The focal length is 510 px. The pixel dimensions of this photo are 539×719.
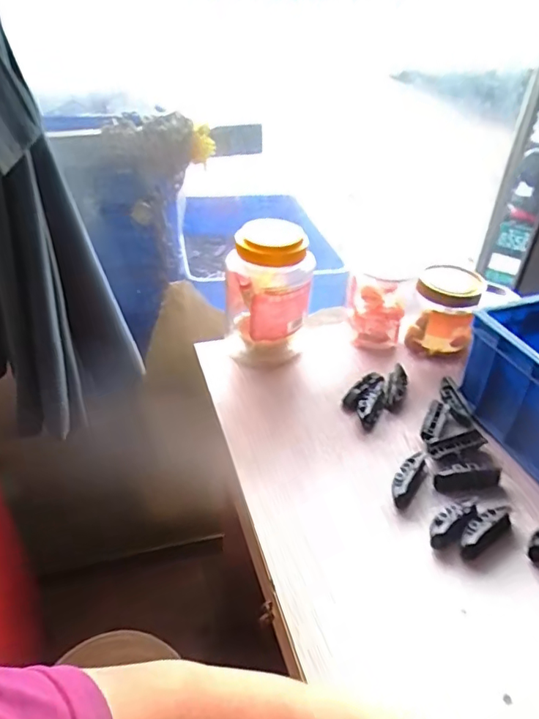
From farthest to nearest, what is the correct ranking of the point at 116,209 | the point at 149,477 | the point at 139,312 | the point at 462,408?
1. the point at 149,477
2. the point at 139,312
3. the point at 116,209
4. the point at 462,408

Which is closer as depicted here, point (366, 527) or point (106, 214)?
point (366, 527)

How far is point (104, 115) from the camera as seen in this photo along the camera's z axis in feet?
3.112

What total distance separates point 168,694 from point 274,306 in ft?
1.417

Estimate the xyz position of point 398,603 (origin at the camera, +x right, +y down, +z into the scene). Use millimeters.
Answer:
(108, 204, 429)

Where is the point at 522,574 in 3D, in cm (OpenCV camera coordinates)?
(22.5, 19.1, 45.5)

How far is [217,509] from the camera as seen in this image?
1247 millimetres

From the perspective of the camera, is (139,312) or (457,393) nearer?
(457,393)

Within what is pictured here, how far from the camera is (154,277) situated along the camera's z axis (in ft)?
3.503

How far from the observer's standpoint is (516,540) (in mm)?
476

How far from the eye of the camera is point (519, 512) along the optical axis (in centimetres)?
50.5

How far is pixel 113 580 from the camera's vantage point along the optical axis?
4.154 ft

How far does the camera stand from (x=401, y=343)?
2.401 ft

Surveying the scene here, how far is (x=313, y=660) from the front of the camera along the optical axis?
390 millimetres

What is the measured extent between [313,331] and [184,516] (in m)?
0.742

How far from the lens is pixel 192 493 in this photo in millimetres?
1249

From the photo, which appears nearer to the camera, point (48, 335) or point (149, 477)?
point (48, 335)

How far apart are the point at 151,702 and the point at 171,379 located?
34.20 inches

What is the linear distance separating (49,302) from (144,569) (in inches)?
33.25

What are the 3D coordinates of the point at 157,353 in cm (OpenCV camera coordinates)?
(-23.8, -1.3, 108.6)

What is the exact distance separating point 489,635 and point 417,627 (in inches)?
2.30

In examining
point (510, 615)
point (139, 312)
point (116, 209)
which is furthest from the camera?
point (139, 312)

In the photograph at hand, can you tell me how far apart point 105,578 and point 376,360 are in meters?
0.952
